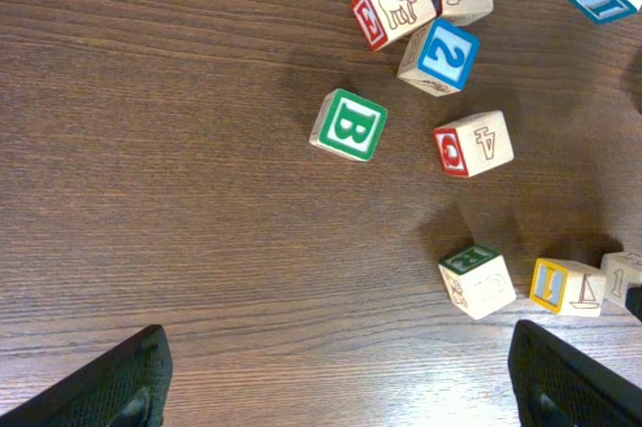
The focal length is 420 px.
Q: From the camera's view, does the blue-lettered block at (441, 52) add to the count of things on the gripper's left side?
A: no
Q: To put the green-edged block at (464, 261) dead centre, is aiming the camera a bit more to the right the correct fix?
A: yes
